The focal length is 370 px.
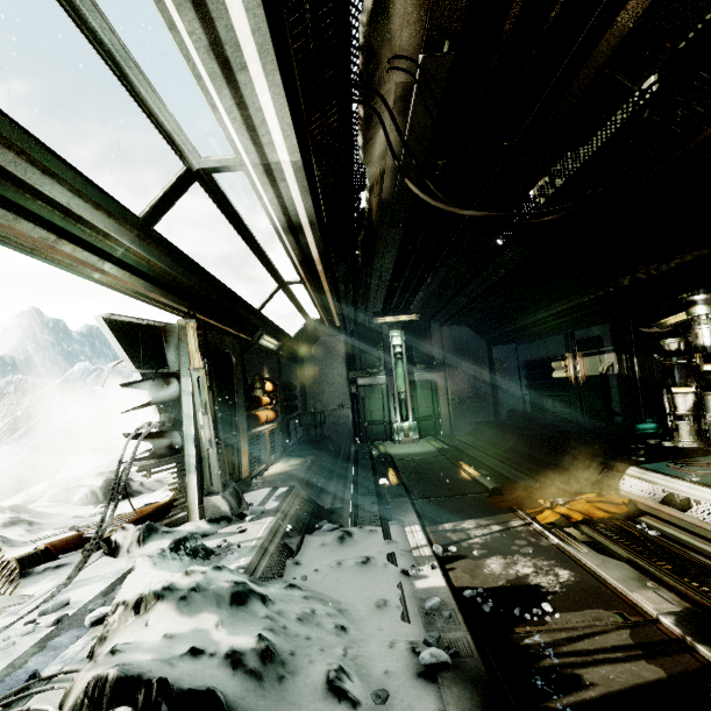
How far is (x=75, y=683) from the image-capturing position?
2.04m

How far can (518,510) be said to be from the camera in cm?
544

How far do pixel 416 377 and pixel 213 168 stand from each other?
11.3 m

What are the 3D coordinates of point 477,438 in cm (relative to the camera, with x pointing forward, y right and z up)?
(1222, 406, -275)

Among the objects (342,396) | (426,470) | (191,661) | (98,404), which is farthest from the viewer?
(98,404)

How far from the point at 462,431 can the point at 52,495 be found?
11770 mm

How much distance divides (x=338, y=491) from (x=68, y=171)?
6.58 meters

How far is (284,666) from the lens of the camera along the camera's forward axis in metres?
2.35

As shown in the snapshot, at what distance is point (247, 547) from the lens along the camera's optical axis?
156 inches

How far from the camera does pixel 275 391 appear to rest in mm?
9682

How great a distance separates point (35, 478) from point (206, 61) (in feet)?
56.4

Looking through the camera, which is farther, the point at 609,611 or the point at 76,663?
the point at 609,611

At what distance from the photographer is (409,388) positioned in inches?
542

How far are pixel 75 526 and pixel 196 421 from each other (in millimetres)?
2584

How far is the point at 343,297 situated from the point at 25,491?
1224cm

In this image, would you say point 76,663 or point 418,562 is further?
point 418,562

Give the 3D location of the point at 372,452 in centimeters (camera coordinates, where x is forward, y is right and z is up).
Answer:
(1208, 58, -317)

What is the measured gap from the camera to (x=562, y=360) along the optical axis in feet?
35.7

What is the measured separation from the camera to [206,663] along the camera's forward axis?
221 centimetres

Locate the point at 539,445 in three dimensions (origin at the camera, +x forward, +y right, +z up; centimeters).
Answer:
(858, 430, -210)

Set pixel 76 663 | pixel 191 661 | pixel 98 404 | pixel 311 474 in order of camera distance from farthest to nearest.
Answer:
pixel 98 404 > pixel 311 474 > pixel 76 663 > pixel 191 661

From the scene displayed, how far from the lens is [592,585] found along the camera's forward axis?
3429 mm

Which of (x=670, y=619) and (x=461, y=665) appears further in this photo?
(x=670, y=619)
